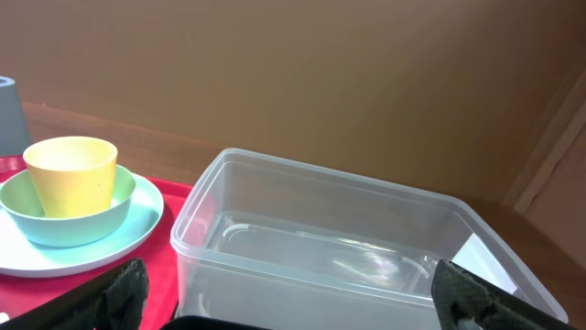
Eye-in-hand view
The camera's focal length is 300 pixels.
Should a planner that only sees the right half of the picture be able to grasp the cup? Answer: No.
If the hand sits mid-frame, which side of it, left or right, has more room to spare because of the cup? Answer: Right.
